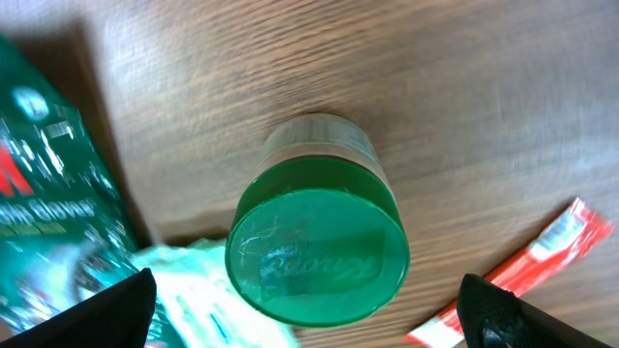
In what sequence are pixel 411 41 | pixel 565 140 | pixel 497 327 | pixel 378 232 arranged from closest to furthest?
1. pixel 497 327
2. pixel 378 232
3. pixel 411 41
4. pixel 565 140

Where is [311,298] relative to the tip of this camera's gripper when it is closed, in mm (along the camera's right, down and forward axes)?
(2, 8, 13)

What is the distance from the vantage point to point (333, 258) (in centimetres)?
10.1

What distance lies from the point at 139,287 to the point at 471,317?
0.305 feet

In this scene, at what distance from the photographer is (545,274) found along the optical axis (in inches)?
8.06

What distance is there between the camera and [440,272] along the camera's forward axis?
0.726ft

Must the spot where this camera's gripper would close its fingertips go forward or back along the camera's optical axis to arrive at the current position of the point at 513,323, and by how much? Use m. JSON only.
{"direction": "back", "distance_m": 0.024}

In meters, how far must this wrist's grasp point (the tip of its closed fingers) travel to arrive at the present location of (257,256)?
0.019

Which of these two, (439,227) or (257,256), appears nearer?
(257,256)

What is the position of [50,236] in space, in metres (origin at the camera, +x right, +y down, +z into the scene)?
(-0.165, 0.041, 0.200)

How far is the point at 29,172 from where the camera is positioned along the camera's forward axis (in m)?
0.178

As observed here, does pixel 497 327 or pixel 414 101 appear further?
pixel 414 101

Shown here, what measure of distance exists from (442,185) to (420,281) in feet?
0.264

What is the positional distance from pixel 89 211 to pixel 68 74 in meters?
0.080

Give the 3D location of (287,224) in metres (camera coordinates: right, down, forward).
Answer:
(-0.006, 0.016, 0.098)

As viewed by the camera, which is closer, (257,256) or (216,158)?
(257,256)

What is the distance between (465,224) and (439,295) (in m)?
0.065

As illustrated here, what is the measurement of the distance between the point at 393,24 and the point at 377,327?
0.220 metres

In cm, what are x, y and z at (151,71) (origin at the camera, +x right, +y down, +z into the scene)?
(-8.2, -5.4, 16.5)

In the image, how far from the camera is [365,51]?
157 mm

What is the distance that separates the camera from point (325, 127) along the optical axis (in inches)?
5.78

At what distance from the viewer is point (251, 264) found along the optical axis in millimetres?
104

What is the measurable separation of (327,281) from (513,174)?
145 mm

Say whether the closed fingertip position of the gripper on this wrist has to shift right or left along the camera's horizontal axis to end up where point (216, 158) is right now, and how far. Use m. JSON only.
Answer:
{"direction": "left", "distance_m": 0.054}

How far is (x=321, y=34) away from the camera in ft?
0.504

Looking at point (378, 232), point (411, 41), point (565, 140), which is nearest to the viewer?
point (378, 232)

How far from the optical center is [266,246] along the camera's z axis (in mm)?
101
